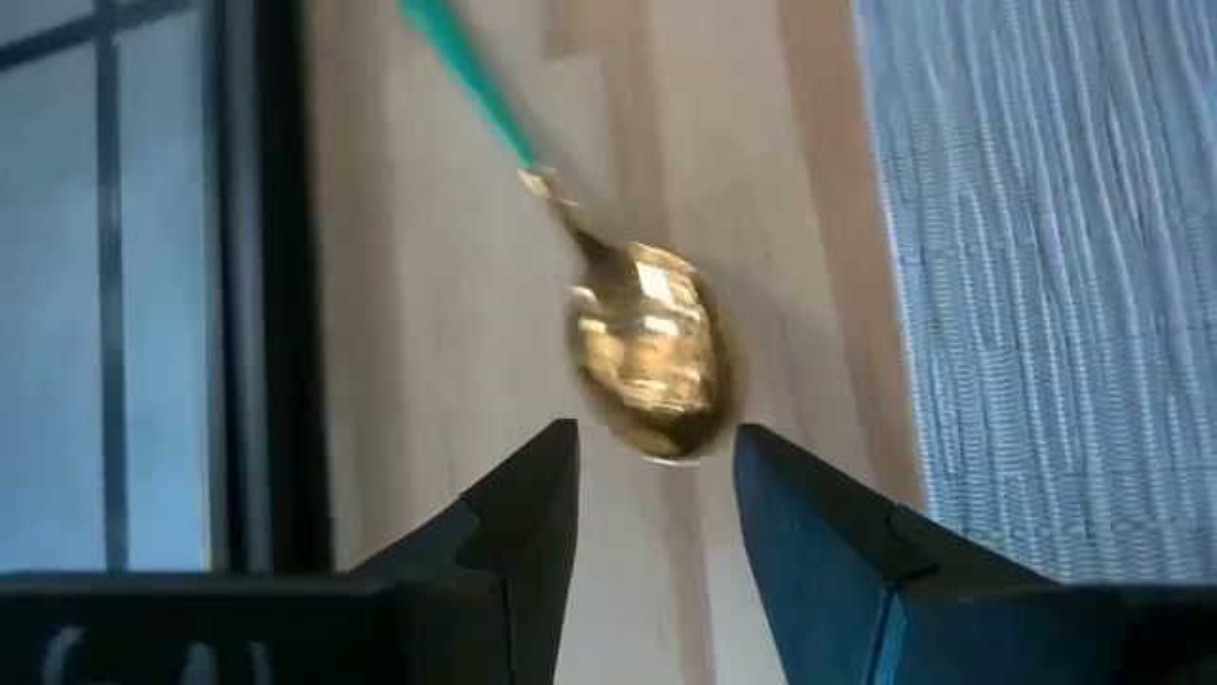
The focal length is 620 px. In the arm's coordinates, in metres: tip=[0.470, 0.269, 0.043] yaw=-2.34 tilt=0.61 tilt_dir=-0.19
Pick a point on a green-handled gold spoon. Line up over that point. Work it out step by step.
Green-handled gold spoon: pixel (643, 352)
Going straight down, the gripper lands at: (694, 454)
Gap right in the image: about -0.009 m
Gap up in the image: about 0.021 m
Image right, in the arm's axes = (cos(yaw), sin(yaw)) = (cos(-2.34), sin(-2.34)) = (-0.696, -0.718)
Image up, in the arm's axes = (-sin(yaw), cos(yaw)) = (0.718, -0.696)
Move = gap right * image right + gap up * image up = -0.009 * (-0.696, -0.718) + 0.021 * (0.718, -0.696) = (0.021, -0.008) m
New position = tip + move = (0.470, 0.269) + (0.021, -0.008) = (0.491, 0.261) m
Length of the move = sqrt(0.021^2 + (-0.008)^2) = 0.022 m
Lined up already (within 0.02 m)? 0.022 >= 0.02, so no
